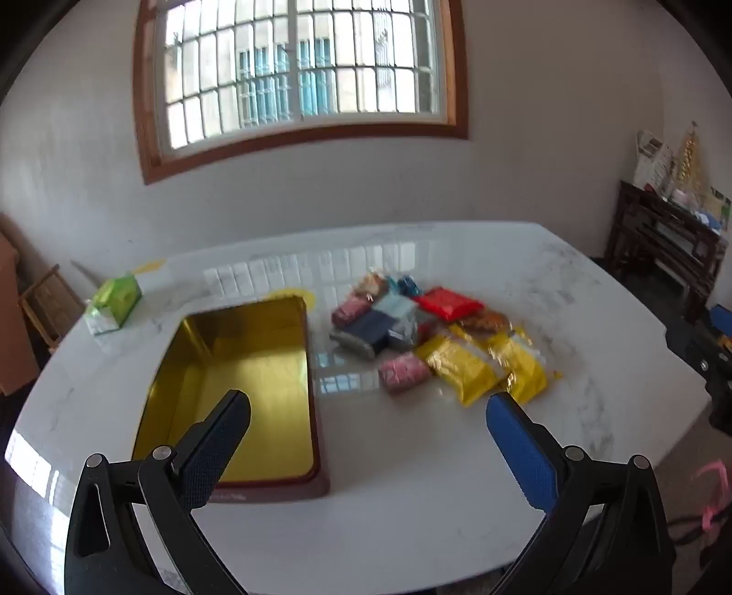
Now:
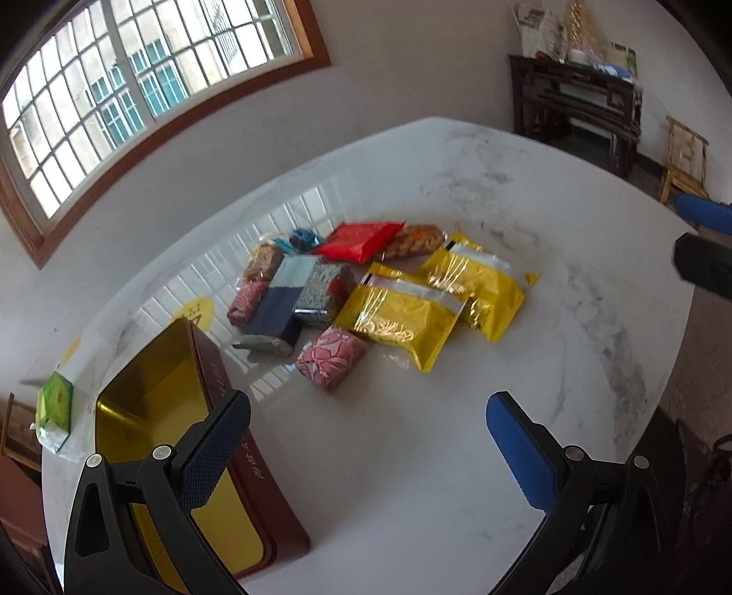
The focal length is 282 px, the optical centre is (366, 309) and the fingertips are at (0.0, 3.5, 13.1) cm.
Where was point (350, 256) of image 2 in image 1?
[440, 313]
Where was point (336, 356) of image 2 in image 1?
[409, 372]
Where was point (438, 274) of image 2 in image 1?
[495, 349]
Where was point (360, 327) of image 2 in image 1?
[431, 361]
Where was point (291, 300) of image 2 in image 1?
[387, 324]
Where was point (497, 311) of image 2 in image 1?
[526, 387]
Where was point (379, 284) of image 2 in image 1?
[454, 340]
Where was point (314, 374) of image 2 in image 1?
[389, 377]
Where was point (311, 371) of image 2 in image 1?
[388, 375]
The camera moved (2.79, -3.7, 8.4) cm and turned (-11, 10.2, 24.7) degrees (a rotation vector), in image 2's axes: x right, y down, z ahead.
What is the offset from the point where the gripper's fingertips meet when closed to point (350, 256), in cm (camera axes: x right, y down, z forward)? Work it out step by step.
In image 1: (440, 313)
Lens distortion: too large to triangulate
Depth: about 26.2 cm
Right of the camera = (x - centre x) * depth / focal length = (350 - 366) * 26.2 / 282 = -1.5 cm
Down from the camera = (y - centre y) * depth / focal length = (256 - 309) * 26.2 / 282 = -4.9 cm
Offset = (right, down, depth) - fingertips = (-1.5, -4.9, 26.2) - (0.0, 3.5, 13.1) = (-1.5, -8.4, 13.1) cm
If I closed now, would that point be between the fingertips? no
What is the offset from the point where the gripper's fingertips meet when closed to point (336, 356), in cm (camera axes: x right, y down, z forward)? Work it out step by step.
In image 1: (409, 372)
Lens distortion: small
With the camera's turn undone = (409, 372) rotated by (11, -10.2, -24.7) degrees = (370, 305)
Disparity in y = 305 - 356 = -51 px
Pixels from centre = 305 - 309 = -4 px
Depth = (focal length * move down - pixels from centre * move ahead) / disparity = (282 * (-3.7) - (-4) * 8.4) / (-51) = (-1043.4 - (-33.6)) / (-51) = -1009.8 / (-51) = 19.8 cm
Right of the camera = (x - centre x) * depth / focal length = (336 - 366) * 19.8 / 282 = -2.1 cm
Down from the camera = (y - centre y) * depth / focal length = (356 - 309) * 19.8 / 282 = 3.3 cm
Offset = (right, down, depth) - fingertips = (-2.1, 3.3, 19.8) - (0.0, 3.5, 13.1) = (-2.1, -0.2, 6.7) cm
If I closed now, would that point be between the fingertips? no
